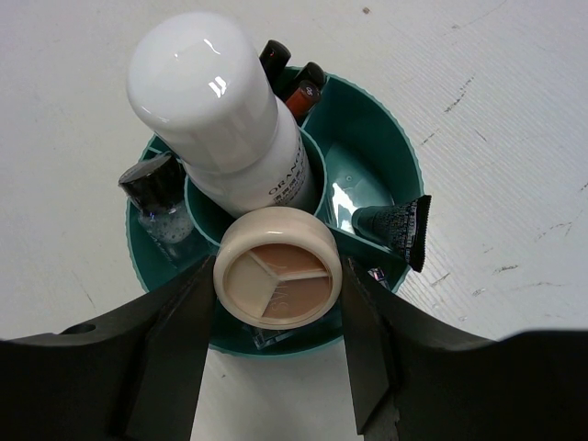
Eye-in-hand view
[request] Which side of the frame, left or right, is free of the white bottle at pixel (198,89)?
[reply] right
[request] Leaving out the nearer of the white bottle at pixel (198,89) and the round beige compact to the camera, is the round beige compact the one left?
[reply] yes
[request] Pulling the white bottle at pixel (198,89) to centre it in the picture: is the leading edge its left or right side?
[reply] right
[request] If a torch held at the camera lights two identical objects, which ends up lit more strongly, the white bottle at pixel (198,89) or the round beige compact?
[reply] the white bottle
